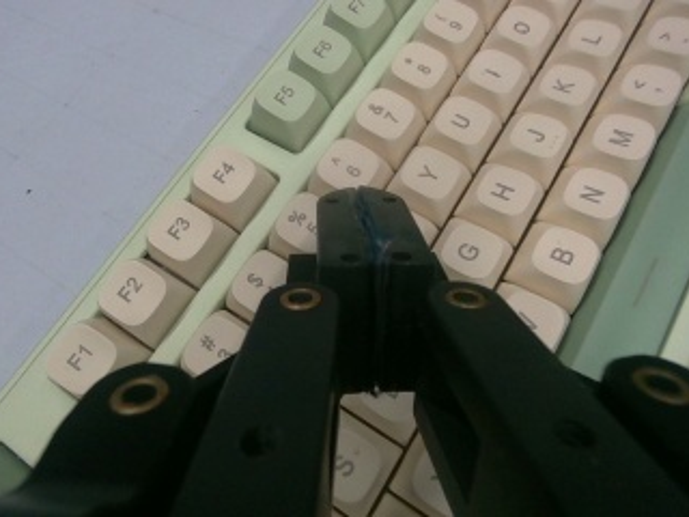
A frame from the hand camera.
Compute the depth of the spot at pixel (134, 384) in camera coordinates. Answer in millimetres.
Roughly 63 millimetres
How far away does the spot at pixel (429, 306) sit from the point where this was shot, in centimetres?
Roughly 7.8 centimetres
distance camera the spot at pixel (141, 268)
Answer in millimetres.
Roughly 114 millimetres
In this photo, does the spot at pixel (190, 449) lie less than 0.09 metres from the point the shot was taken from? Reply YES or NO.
YES
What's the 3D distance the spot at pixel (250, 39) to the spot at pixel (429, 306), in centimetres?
Roughly 16.4 centimetres
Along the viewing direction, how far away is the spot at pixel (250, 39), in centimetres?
Roughly 19.6 centimetres
